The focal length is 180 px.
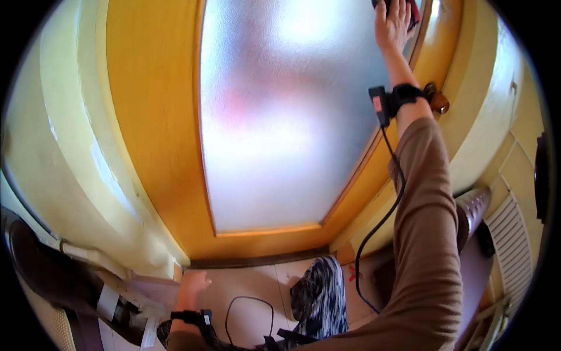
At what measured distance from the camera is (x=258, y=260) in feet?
2.805

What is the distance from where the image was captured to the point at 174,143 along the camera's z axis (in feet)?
1.043

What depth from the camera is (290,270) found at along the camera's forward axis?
904mm

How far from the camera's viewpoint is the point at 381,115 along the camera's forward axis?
0.245m

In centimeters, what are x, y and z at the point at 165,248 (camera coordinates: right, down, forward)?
(-42.0, 27.5, 56.0)

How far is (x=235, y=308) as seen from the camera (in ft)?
1.925

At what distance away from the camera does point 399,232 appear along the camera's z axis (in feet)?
0.624

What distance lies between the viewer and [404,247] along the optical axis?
0.571 ft

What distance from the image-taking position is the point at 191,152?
1.110 feet

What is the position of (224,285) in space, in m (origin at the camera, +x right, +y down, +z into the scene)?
(-0.229, 0.501, 0.701)

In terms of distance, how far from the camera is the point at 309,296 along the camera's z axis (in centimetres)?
46.4

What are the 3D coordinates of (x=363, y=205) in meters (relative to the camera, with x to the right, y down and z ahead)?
(0.399, 0.124, 0.731)

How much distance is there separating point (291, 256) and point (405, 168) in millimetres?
845
